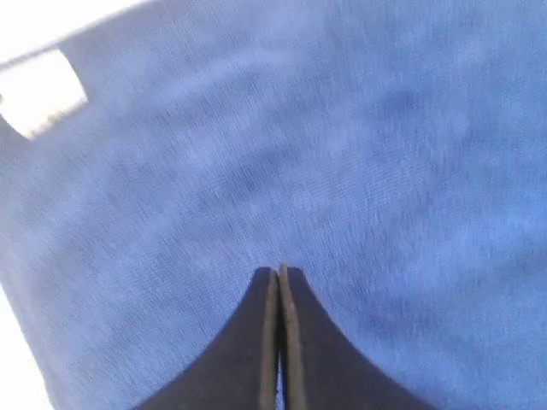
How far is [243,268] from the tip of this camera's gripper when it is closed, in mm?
41

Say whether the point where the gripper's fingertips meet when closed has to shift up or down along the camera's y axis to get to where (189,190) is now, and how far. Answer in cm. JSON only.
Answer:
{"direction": "up", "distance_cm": 3.0}

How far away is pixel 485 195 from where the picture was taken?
15.4 centimetres

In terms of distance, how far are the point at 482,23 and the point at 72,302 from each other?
18.4 cm

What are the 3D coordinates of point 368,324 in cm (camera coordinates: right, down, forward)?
(3.5, 5.0, 15.3)

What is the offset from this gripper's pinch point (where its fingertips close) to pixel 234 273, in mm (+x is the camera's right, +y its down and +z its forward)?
(-16, 1, 40)

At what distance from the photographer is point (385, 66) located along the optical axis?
15.7 cm

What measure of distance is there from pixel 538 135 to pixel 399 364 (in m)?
0.10

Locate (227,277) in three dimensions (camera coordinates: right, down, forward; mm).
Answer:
(-17, 35, 159)

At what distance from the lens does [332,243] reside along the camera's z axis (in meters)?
0.16

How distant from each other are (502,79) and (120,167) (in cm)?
14.5

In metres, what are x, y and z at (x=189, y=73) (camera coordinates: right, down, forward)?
(-0.031, -0.043, 0.161)

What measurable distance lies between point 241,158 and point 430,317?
90 millimetres

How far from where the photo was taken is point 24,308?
16.2cm

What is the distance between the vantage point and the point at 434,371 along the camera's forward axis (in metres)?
0.15

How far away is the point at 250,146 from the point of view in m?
0.16

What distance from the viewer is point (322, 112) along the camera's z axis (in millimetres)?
158

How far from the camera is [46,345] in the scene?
16.1 centimetres

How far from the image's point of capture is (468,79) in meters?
0.15

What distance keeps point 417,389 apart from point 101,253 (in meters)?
0.13

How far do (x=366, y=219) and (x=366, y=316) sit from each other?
0.116 feet

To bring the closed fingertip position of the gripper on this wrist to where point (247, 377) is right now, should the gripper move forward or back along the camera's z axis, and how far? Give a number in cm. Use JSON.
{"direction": "back", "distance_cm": 5.3}
